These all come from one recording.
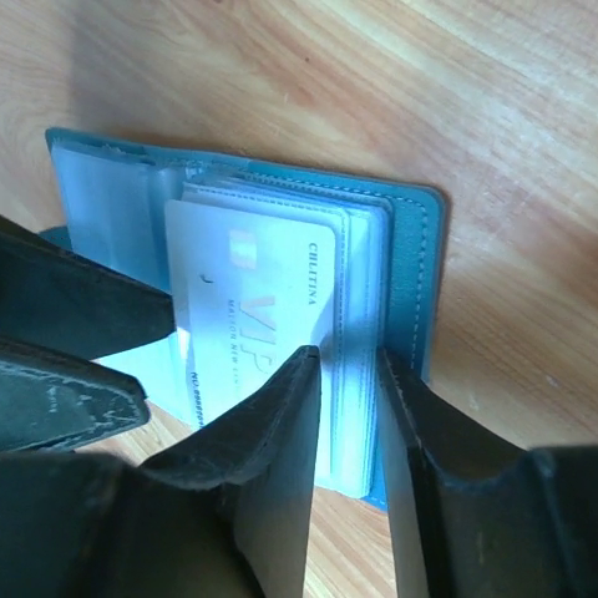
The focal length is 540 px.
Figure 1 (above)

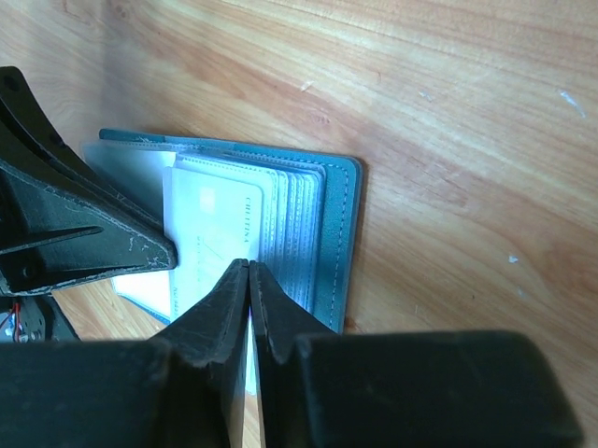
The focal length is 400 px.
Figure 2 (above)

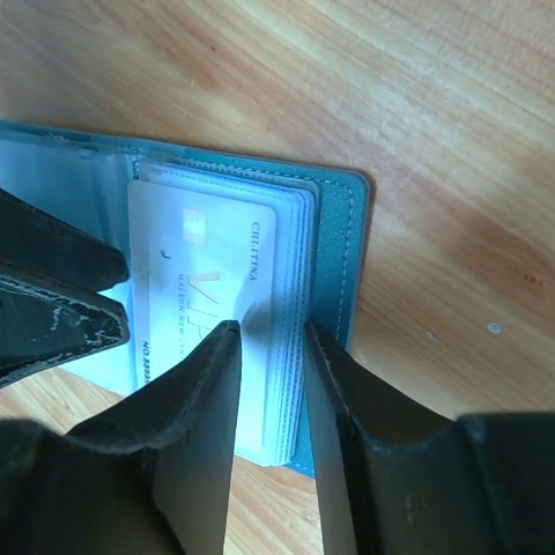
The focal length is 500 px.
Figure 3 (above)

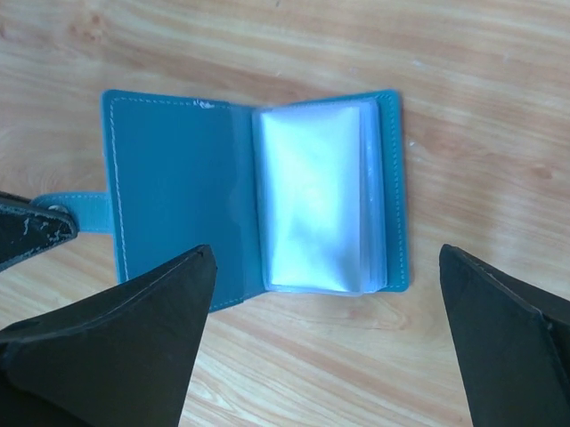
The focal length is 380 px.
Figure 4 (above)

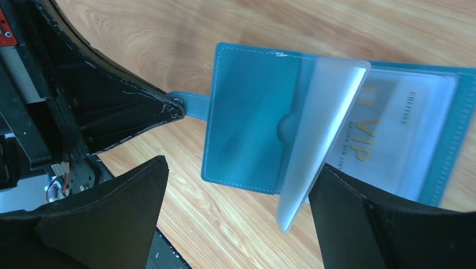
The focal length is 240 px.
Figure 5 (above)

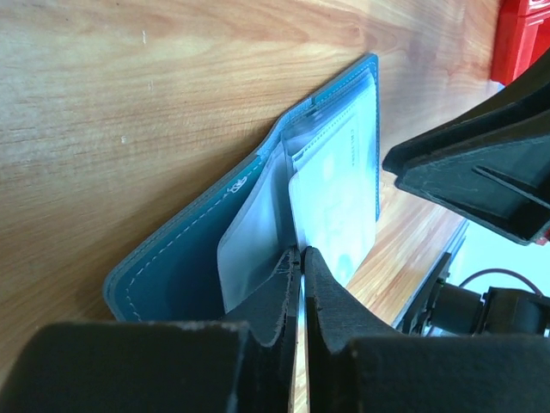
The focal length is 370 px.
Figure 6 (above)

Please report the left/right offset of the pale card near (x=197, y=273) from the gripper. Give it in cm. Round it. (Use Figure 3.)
Around 2 cm to the left.
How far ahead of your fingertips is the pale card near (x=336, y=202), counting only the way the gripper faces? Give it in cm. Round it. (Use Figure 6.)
The pale card near (x=336, y=202): 2 cm.
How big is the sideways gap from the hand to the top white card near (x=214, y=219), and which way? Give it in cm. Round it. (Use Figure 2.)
Best guess: 1 cm to the left.
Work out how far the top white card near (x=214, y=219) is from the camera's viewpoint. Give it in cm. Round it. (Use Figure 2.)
The camera is 16 cm from the top white card near (x=214, y=219).
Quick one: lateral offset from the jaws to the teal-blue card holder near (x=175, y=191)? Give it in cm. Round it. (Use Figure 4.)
Just about 6 cm to the left.
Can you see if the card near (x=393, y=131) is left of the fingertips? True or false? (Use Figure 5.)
false
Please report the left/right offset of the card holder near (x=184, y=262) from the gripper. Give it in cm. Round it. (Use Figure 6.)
That's 3 cm to the left.
